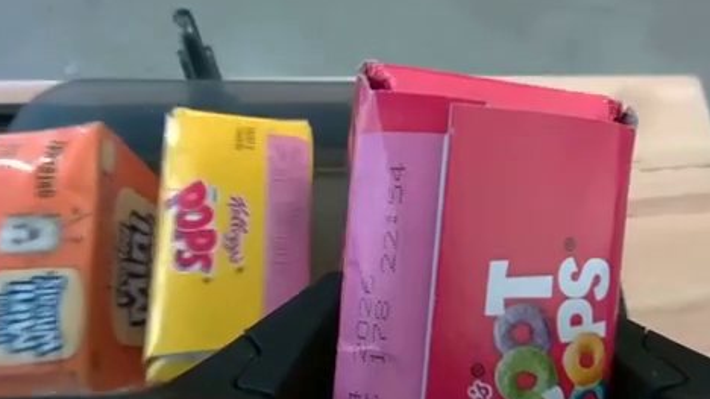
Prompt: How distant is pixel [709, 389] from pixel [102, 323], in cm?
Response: They're about 13.3 cm apart.

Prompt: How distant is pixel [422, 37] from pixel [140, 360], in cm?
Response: They're about 134.7 cm apart.

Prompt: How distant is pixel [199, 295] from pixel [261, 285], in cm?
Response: They're about 1.6 cm apart.

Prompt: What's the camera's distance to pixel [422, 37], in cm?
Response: Maybe 137.0 cm.

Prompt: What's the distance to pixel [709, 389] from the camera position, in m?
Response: 0.054 m from the camera.

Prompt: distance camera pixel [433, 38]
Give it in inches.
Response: It's roughly 54.0 in from the lens.

